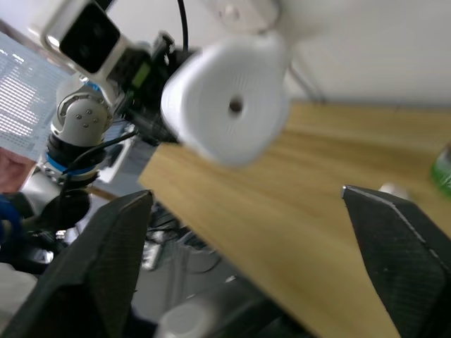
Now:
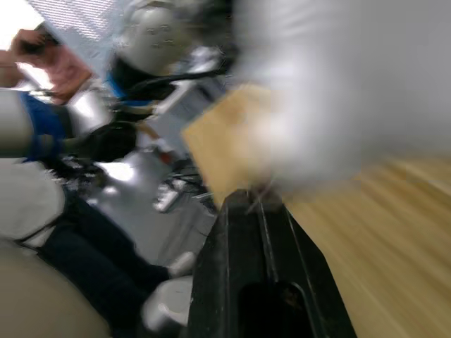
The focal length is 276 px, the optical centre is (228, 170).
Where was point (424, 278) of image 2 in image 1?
hidden
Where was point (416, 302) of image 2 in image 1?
hidden
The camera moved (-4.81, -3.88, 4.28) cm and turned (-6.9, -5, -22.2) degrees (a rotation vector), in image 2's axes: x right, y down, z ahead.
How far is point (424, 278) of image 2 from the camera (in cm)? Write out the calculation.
Match in image 1: hidden, so can't triangulate
Estimated depth ≈ 28.7 cm
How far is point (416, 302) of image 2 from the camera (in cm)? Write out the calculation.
Match in image 1: hidden, so can't triangulate
Estimated depth ≈ 27.9 cm
